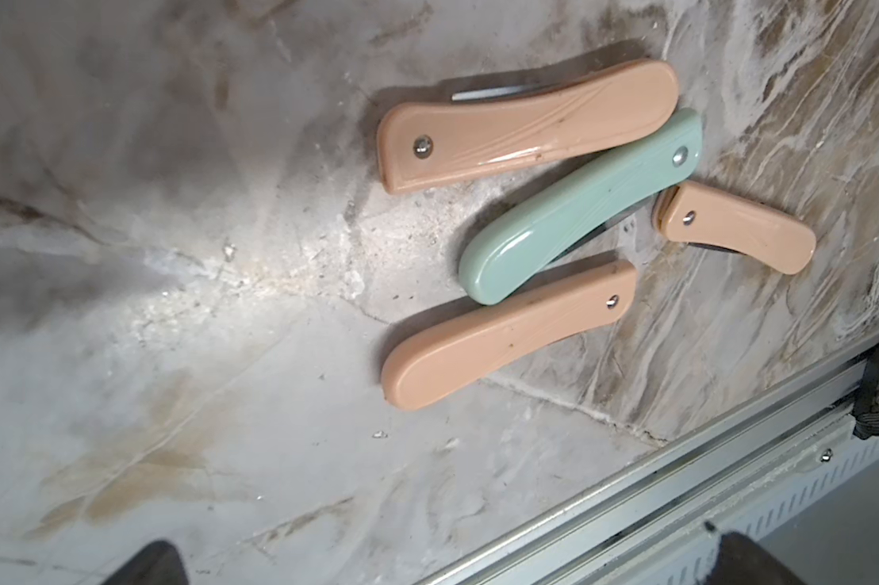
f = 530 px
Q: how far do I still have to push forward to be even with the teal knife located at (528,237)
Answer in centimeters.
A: 8.9 cm.
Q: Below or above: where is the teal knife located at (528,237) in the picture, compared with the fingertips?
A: Above.
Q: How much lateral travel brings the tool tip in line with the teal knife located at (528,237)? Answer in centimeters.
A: Right 2.5 cm.
